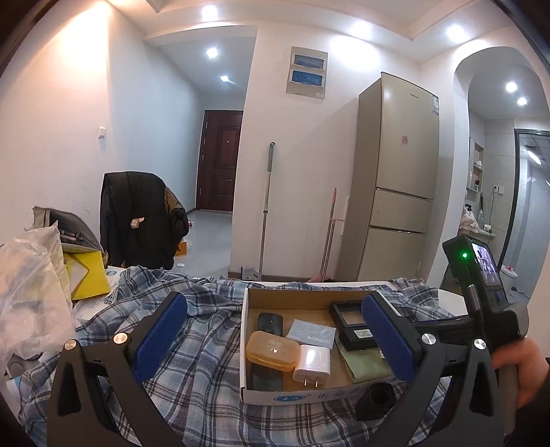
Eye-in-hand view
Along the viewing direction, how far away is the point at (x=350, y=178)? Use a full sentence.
From the lens, the point at (x=350, y=178) is about 1.65 m away.
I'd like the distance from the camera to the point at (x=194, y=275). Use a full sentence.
The range from the camera to the point at (x=194, y=275) is 1.83 m.
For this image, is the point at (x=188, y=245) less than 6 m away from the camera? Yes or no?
Yes
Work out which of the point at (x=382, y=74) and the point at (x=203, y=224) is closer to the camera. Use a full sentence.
Of the point at (x=382, y=74) and the point at (x=203, y=224), the one in front from the camera's view is the point at (x=382, y=74).
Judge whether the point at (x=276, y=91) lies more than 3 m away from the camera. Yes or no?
No
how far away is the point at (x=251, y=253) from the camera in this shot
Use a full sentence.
The photo places the point at (x=251, y=253) at a depth of 1.81 m.
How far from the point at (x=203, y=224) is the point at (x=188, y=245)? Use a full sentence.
The Euclidean distance from the point at (x=188, y=245) to the point at (x=203, y=224) measures 0.95 m.
